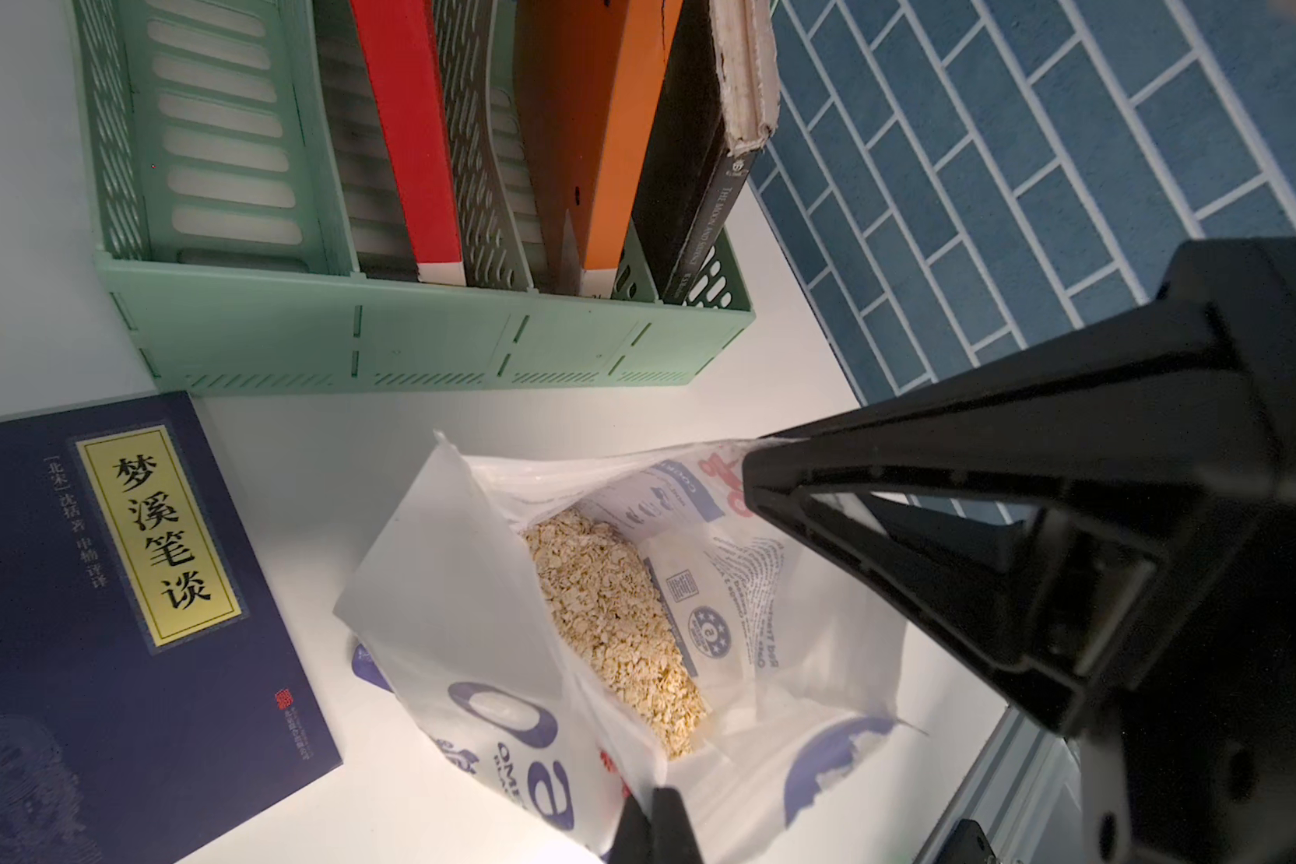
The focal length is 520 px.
If I stand where the camera is, which way do I move my hand to go from the yellow title label at (161,538) to the worn dark-spined book at (690,201), left or right?
right
Moving the yellow title label at (161,538) away from the photo's centre by pushing: which side is the pusher on, right or left?
right
Shove the worn dark-spined book at (690,201) away from the red folder at (409,138): does it go right or left in this picture?
right
Which of the yellow title label at (161,538) or the red folder at (409,138) has the larger y coordinate if y increases downward in the image?
the yellow title label
